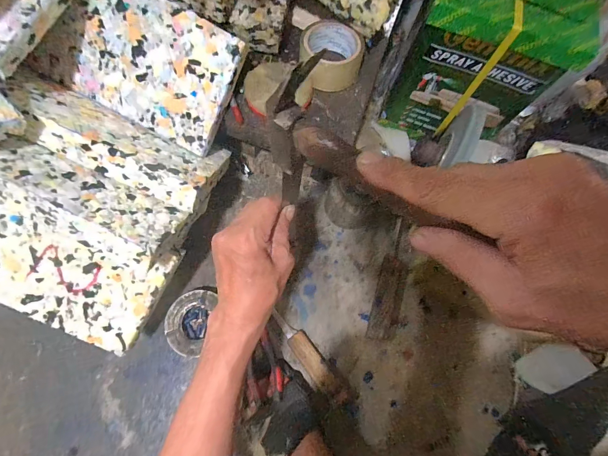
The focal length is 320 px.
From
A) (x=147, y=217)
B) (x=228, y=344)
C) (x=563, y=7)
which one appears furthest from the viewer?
(x=563, y=7)

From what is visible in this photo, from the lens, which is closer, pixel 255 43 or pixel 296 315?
pixel 255 43

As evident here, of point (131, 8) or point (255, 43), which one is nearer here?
point (131, 8)

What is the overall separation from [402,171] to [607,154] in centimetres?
60.7

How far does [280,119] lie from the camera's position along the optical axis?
191mm

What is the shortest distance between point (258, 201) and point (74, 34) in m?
0.412

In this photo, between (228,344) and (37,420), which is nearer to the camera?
(228,344)

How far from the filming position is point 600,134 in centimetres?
59.6

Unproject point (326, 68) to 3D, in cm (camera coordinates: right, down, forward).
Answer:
(3.6, -25.3, 50.0)

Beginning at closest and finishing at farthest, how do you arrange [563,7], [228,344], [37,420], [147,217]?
1. [228,344]
2. [147,217]
3. [563,7]
4. [37,420]

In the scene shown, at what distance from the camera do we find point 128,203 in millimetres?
410

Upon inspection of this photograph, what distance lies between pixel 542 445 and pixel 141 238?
724 millimetres

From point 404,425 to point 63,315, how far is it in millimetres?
567

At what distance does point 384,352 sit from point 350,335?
0.068 metres

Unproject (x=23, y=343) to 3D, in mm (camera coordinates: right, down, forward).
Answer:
(-479, 197, 539)

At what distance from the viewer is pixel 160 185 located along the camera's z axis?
423mm

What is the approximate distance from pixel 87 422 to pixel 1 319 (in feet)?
0.768

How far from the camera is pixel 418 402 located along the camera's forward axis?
556 mm

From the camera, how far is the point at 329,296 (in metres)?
0.606

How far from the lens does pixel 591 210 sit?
12.9 centimetres

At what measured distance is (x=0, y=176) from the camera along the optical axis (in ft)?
1.167

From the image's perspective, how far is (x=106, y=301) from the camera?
452 millimetres

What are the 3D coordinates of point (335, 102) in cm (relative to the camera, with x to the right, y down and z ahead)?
(5.0, -20.1, 50.6)
